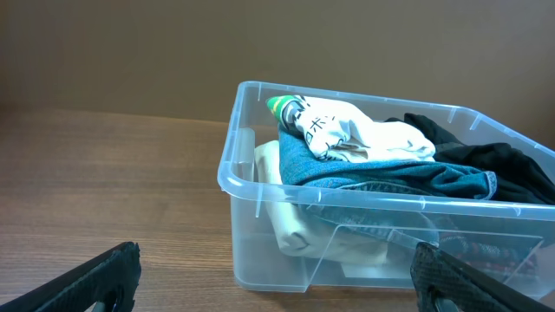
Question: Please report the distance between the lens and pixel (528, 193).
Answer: approx. 28.5 centimetres

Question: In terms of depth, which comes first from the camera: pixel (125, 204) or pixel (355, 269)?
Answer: pixel (355, 269)

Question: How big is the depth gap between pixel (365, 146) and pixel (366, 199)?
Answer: approx. 7.5 centimetres

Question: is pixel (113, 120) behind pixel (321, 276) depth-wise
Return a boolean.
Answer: true

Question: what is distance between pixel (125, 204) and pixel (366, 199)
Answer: approx. 30.2 centimetres

